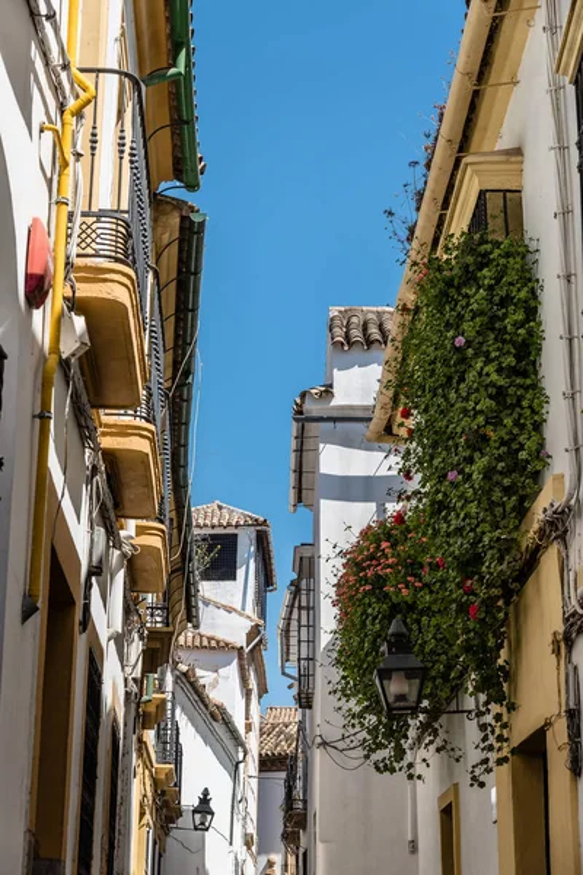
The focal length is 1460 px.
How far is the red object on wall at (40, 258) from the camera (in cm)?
626.6
